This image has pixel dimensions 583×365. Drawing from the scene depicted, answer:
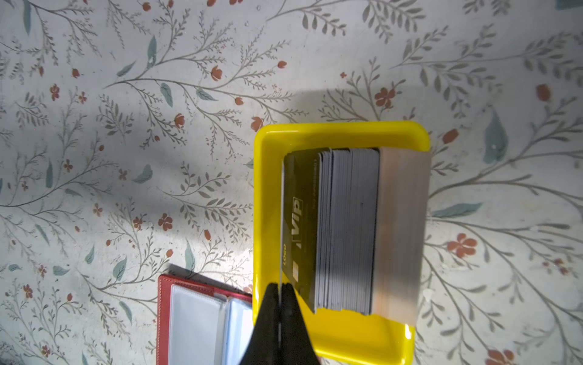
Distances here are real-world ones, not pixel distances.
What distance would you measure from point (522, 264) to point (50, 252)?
0.458 meters

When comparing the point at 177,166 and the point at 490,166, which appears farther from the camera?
the point at 177,166

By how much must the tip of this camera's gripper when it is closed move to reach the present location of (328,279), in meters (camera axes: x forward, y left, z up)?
(0.021, -0.027, -0.003)

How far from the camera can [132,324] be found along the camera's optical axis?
0.737ft

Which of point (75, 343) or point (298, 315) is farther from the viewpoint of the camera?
point (75, 343)

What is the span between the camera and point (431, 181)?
13.8 centimetres

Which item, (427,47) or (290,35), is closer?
(427,47)

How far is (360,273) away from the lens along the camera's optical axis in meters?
0.110

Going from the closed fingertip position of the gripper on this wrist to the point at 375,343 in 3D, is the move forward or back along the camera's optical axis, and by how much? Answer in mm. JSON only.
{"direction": "forward", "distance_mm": 30}

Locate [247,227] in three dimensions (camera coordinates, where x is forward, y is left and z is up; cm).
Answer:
(17.8, 3.0, -4.1)

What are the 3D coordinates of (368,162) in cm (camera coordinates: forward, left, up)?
(10.6, -4.5, 0.8)

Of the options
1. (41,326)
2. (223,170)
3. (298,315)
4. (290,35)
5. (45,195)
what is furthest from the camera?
(41,326)

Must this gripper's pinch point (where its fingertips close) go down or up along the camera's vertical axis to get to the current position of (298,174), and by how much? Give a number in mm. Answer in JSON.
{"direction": "up", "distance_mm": 53}

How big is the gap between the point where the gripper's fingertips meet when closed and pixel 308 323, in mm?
67

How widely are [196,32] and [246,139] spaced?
0.099m

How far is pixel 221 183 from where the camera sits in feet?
0.597

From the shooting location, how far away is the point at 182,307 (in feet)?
0.623

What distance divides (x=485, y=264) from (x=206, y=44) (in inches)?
10.20

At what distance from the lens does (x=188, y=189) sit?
0.192 meters

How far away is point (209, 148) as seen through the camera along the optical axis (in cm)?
18.3

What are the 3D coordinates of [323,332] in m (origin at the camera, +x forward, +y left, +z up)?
(0.134, -0.028, -0.095)

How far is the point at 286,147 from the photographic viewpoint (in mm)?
138

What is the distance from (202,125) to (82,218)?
18.8 cm

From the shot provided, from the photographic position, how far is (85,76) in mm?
218

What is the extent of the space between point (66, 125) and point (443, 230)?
14.78 inches

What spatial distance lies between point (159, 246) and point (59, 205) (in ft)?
0.496

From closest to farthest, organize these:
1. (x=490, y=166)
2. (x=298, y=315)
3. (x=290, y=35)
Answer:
(x=298, y=315) → (x=490, y=166) → (x=290, y=35)
